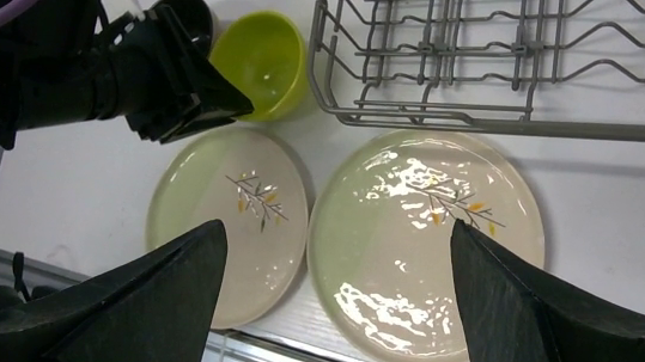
**Which way should the end effector shift to line up with the bowl located at (260, 53), left or right?
[A] left
[B] right**
[A] left

**is the plate located at (389, 206) on the gripper's right side
[A] No
[B] Yes**
[B] Yes

**How far do the fingertips need to slide left or right to match up with the dish rack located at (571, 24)?
[A] right by 7.4 in
[B] left by 7.4 in**
[A] right by 7.4 in

